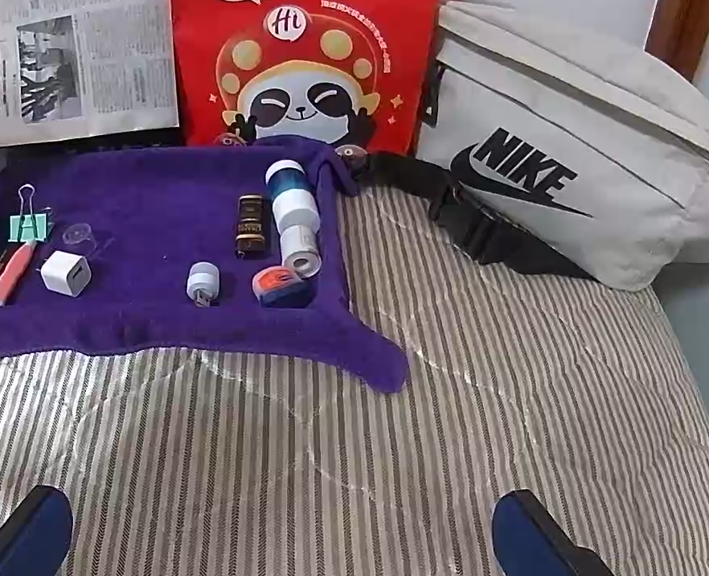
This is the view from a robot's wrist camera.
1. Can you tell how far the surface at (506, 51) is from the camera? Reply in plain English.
It's about 37.5 centimeters away.
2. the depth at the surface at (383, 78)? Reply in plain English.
It's 42.9 centimeters away.
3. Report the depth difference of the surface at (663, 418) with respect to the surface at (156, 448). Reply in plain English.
My estimate is 6.1 centimeters.
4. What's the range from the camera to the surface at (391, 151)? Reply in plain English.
I'd estimate 48.9 centimeters.
